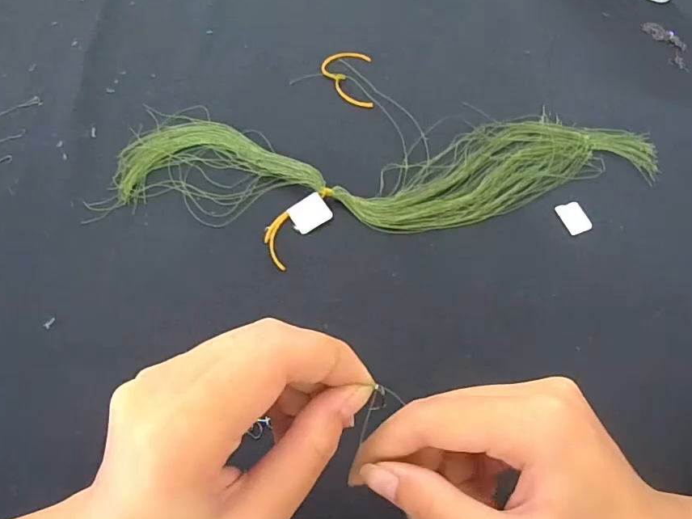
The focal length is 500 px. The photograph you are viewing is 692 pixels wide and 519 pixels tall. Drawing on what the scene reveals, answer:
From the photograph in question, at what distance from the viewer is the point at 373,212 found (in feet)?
0.90

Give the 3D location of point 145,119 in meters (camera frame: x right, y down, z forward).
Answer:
(-0.138, -0.099, 0.316)

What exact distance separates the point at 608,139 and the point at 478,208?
0.426 feet

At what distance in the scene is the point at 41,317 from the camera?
0.24 meters

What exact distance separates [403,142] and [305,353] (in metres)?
0.20

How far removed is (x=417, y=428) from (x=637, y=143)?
0.936 feet

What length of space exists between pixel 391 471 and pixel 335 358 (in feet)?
0.15

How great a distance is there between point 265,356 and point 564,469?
93 mm

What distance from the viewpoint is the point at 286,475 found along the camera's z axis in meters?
0.14

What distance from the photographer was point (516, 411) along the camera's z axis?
140mm

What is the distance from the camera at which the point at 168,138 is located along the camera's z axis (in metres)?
0.30

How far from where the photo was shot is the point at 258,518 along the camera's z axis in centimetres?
13.2

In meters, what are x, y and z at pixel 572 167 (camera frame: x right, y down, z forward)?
(0.148, -0.064, 0.301)

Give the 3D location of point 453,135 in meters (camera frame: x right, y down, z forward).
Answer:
(0.068, -0.081, 0.309)

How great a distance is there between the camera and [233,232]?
26.8 centimetres

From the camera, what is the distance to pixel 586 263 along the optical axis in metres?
0.27

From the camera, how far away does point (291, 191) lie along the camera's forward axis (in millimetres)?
282
